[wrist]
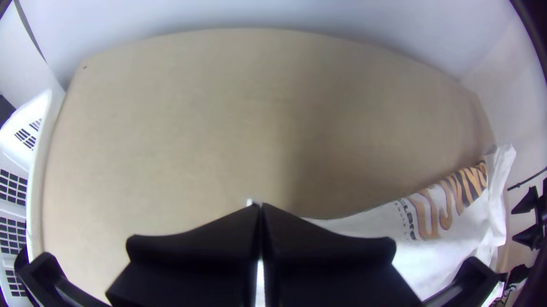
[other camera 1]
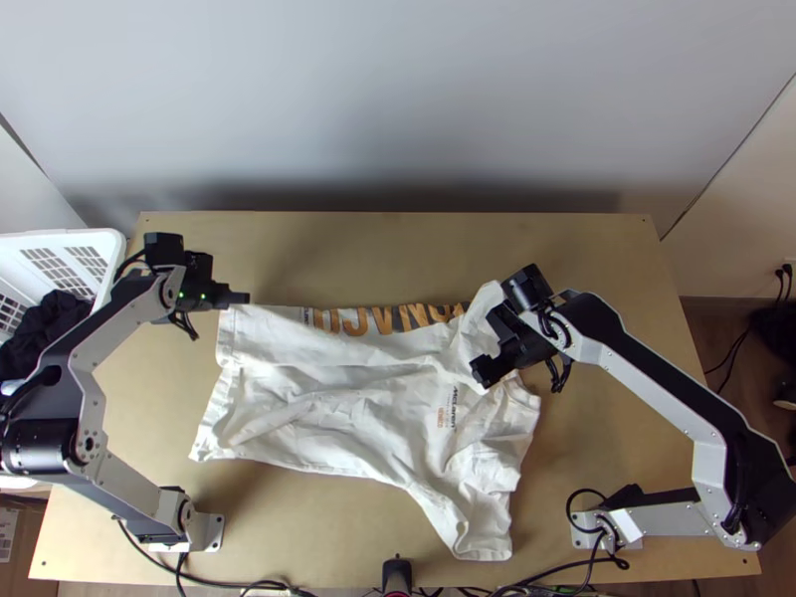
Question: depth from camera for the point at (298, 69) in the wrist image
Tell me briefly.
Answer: 8.6 inches.

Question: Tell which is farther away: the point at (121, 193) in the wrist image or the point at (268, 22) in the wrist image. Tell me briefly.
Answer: My answer is the point at (268, 22) in the wrist image.

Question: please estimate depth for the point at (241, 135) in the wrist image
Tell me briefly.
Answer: It's roughly 7.1 inches from the lens.

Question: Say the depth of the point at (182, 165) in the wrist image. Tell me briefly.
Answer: That's 6.5 inches.

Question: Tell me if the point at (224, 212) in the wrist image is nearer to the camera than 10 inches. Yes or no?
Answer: Yes

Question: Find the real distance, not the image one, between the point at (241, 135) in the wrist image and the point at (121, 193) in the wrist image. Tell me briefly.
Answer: roughly 5.1 inches

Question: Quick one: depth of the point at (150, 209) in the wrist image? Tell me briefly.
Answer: About 5.8 inches from the camera.

